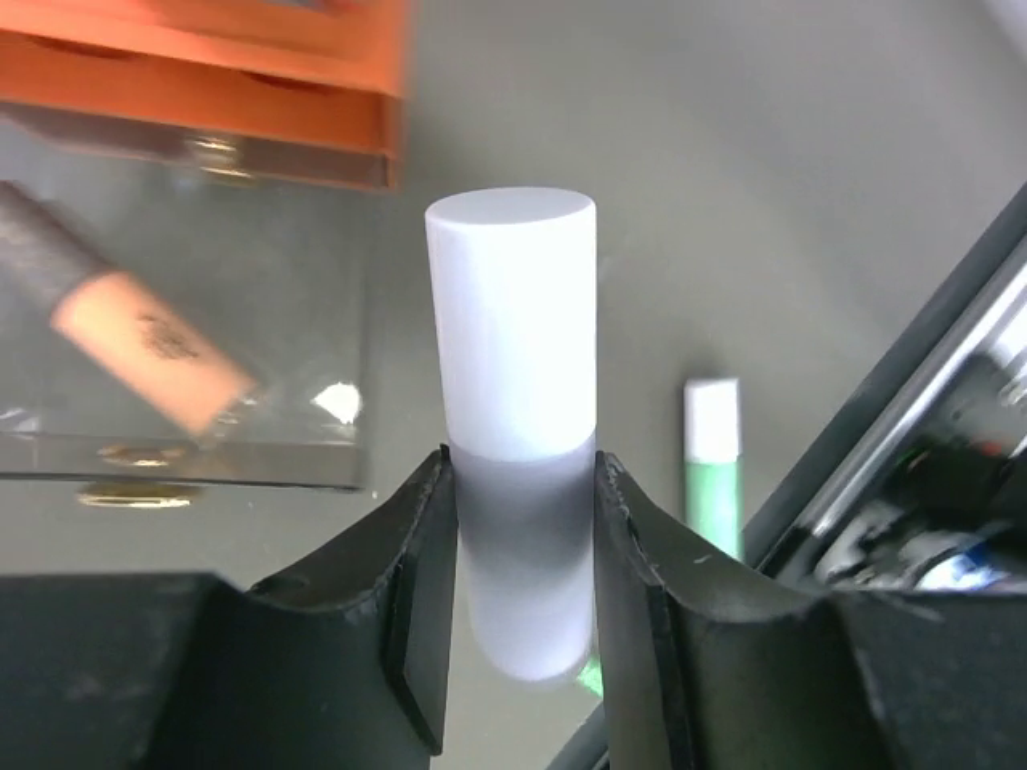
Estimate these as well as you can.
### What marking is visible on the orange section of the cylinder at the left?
A small dark printed emblem

### Please tell me how long the pale lavender-white tube at (511,305) is. Give it in cm.
11.4cm

### Is the pale lavender-white tube at (511,305) nearer the camera than the orange tube at (145,329), or is it the reverse?
the pale lavender-white tube

### Determine the physical width of the pale lavender-white tube at (511,305). Give it in cm.
3.1cm

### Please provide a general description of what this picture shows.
A dark two-fingered gripper holds a pale cylindrical tube above a grey surface on which several other items rest.

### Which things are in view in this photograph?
Gripper fingers, cylindrical tubes, an orange box, a transparent container, a dark-edged case

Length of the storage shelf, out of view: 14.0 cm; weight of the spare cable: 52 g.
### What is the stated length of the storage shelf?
The stated length of the storage shelf is 14.0 cm.

